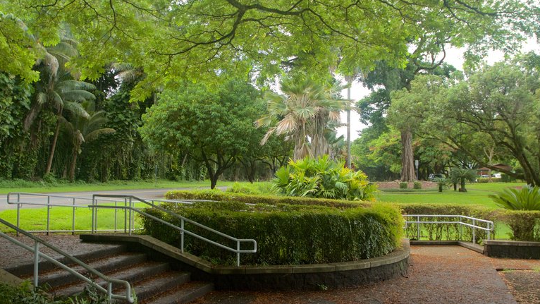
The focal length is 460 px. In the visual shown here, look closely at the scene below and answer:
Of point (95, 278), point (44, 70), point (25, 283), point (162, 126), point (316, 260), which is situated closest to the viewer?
point (25, 283)

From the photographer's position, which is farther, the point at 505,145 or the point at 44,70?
the point at 44,70

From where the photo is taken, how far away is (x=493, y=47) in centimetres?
841

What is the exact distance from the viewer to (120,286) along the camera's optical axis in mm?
5994

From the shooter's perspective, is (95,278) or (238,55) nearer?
(95,278)

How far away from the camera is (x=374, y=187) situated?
15028 mm

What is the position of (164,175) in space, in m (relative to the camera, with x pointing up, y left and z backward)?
(-2.36, 10.31, -45.58)

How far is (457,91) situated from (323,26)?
15.9 m

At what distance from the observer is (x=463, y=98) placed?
74.4 feet

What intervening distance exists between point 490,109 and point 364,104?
1552 centimetres

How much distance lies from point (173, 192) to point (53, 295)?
10.7 metres

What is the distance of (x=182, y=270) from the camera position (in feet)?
23.8

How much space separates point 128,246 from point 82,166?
1311 inches

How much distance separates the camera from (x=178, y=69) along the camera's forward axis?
33.4 ft

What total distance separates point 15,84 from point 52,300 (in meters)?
30.5

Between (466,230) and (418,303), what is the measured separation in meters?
9.27

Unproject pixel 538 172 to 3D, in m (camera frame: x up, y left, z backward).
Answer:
(-1.17, -15.34, -25.59)

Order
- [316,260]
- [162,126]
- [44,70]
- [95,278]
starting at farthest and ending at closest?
1. [44,70]
2. [162,126]
3. [316,260]
4. [95,278]

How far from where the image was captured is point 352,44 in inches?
383

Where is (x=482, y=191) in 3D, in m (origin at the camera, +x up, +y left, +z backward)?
(-2.76, -14.84, -31.40)

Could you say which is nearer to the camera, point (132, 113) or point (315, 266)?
point (315, 266)

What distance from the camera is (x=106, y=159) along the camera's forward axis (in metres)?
38.6

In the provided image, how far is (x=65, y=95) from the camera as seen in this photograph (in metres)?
34.0
